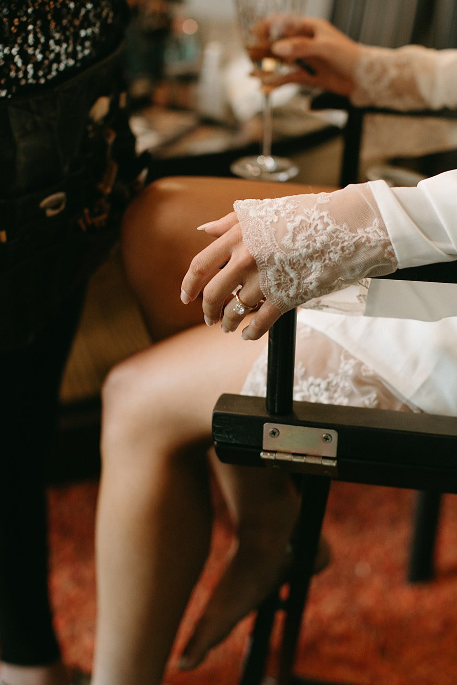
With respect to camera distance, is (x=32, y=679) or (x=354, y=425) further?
(x=32, y=679)

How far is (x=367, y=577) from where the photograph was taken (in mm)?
1243

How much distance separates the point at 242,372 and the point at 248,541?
0.29 m

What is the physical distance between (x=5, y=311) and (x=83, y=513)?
2.44ft

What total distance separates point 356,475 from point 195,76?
148 centimetres

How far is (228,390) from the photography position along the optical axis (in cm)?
66

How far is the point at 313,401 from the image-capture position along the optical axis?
62cm

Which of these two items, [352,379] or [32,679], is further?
[32,679]

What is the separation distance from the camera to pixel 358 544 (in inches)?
51.7

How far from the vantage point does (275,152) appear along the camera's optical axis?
137cm

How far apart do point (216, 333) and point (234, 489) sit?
0.24m

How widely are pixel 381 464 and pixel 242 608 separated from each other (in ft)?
1.22

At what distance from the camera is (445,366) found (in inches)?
23.7

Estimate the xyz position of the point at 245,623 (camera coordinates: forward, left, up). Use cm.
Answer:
(119, -3, -46)

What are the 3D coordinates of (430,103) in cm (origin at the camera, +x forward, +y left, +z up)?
(100, -28, 34)

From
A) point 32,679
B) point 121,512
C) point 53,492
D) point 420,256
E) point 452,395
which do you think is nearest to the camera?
point 420,256

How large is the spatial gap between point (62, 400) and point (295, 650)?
67 cm

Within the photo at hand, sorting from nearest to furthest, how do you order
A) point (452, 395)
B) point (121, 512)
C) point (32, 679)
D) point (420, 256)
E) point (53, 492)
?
point (420, 256)
point (452, 395)
point (121, 512)
point (32, 679)
point (53, 492)

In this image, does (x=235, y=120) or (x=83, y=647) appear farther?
(x=235, y=120)

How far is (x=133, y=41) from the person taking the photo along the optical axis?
1.82 metres

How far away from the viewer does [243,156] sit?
137 centimetres

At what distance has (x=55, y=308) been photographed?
784mm

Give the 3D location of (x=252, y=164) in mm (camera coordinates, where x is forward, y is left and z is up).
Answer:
(1094, -37, 273)
